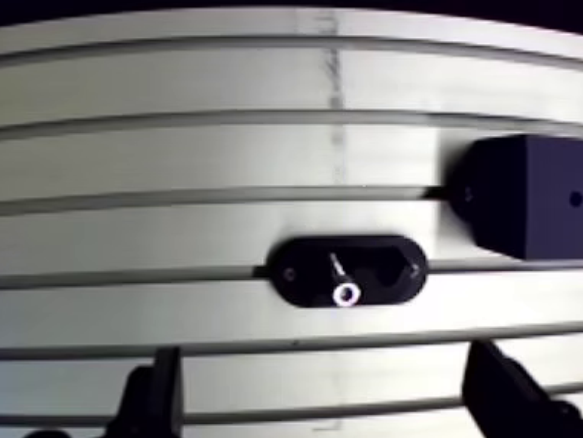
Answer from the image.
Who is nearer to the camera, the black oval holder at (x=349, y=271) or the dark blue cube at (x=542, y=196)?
the dark blue cube
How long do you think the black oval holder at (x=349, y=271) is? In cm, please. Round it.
11 cm
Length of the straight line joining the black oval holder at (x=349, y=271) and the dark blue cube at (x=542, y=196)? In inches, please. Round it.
5 in
